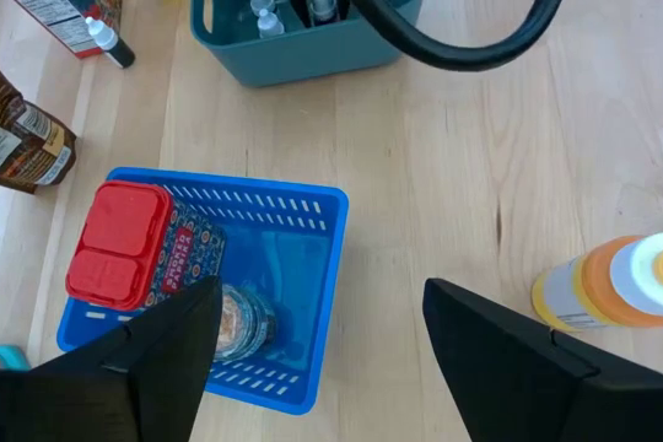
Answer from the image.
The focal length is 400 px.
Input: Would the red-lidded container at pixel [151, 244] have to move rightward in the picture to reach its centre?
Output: yes
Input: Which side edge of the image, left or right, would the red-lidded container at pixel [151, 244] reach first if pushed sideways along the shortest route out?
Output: left
